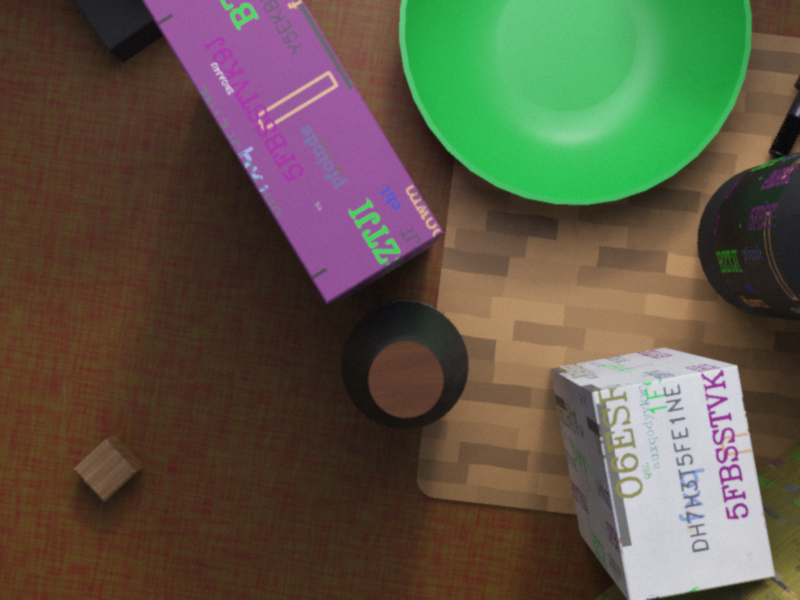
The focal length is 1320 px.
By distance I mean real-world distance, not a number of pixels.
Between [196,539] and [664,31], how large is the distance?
15.56 inches

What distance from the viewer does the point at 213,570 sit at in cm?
76.2

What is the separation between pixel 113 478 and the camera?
2.414 feet

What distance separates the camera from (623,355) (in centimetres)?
75.5

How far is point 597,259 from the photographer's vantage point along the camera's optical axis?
0.757m

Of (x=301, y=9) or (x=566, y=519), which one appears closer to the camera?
(x=301, y=9)

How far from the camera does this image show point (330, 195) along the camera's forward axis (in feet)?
1.793

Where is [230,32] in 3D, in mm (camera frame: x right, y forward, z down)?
(-70, 546, -111)

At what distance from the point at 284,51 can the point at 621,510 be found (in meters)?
0.251

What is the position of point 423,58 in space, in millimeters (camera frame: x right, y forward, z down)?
(13, 728, -133)

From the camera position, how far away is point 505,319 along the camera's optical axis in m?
0.757

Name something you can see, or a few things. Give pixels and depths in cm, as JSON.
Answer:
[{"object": "bottle", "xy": [404, 364], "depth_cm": 52.6}, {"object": "cube", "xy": [108, 467], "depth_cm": 73.6}]

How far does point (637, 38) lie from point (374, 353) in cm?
28.6

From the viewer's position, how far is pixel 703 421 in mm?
593

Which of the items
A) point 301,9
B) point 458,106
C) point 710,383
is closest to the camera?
point 301,9

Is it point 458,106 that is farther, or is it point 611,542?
point 458,106

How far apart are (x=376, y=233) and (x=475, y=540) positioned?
0.277 metres

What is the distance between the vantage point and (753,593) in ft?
1.988
